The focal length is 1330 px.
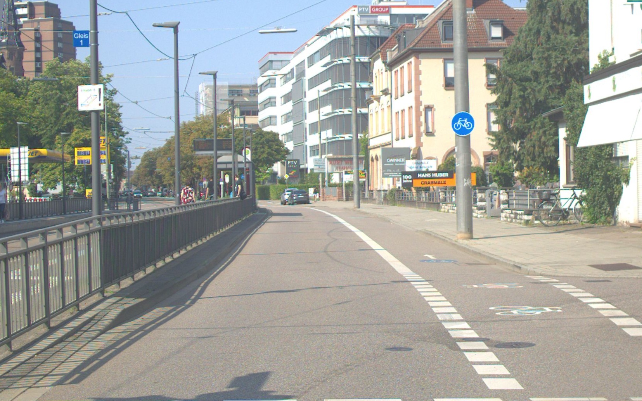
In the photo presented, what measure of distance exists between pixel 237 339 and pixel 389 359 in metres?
1.92

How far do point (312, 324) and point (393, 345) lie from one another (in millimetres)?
1961

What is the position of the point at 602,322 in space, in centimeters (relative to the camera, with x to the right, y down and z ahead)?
(290, 125, 1370)

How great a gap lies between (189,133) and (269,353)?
15.9 metres

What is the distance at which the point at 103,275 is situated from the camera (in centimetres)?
1491

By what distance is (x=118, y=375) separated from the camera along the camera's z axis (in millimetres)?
10504

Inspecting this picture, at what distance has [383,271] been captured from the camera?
75.4 ft

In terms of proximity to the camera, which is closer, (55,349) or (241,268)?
(55,349)

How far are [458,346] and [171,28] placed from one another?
16.5 meters

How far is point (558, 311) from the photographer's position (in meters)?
14.6

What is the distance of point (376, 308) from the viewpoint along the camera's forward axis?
15.5 metres

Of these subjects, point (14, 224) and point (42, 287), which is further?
point (14, 224)

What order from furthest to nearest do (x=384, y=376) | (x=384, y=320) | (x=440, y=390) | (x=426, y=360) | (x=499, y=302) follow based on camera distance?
(x=499, y=302) → (x=384, y=320) → (x=426, y=360) → (x=384, y=376) → (x=440, y=390)

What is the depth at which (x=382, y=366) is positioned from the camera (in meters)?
11.0

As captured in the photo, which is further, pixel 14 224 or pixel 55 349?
pixel 14 224

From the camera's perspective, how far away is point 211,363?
36.5 ft

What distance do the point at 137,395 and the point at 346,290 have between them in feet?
28.6

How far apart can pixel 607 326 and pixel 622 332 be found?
380mm

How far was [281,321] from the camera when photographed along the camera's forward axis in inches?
563

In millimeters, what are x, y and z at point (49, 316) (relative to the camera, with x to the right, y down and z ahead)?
(-2520, 1072, 12354)

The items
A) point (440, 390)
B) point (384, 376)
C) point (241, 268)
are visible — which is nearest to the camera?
point (440, 390)

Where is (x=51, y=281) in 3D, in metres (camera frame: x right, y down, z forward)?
(-2.51, 0.75, 12.41)

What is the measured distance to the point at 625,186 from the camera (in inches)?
1420
